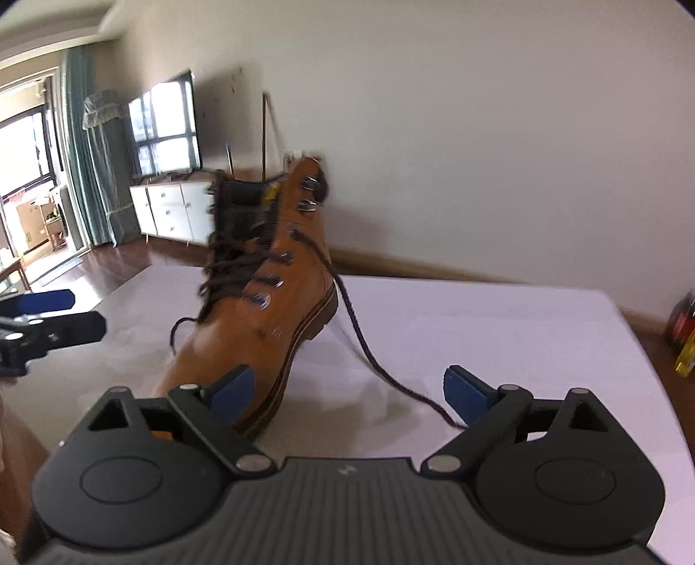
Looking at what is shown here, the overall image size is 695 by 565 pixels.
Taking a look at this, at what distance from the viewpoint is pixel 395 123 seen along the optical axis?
1.411 metres

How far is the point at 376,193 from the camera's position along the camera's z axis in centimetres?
165.3

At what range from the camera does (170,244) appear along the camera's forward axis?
253.4 centimetres

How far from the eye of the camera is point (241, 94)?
1726 millimetres

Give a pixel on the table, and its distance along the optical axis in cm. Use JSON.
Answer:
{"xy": [500, 330], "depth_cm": 31.7}

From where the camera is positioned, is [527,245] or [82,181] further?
[82,181]

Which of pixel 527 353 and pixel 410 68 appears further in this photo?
pixel 410 68

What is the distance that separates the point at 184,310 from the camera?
0.404 meters

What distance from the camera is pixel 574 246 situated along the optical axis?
4.088 ft

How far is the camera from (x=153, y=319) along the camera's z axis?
38.5cm

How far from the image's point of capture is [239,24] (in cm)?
145.3

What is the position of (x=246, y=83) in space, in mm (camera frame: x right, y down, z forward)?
(-638, -1309, 1667)

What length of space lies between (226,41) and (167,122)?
2.582 feet

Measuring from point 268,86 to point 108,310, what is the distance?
173.9cm

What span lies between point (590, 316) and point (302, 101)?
1.747m

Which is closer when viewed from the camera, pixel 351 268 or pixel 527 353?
pixel 527 353

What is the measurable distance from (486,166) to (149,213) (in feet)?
8.340

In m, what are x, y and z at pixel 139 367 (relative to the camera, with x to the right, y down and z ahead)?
(-0.232, 0.085, 0.300)
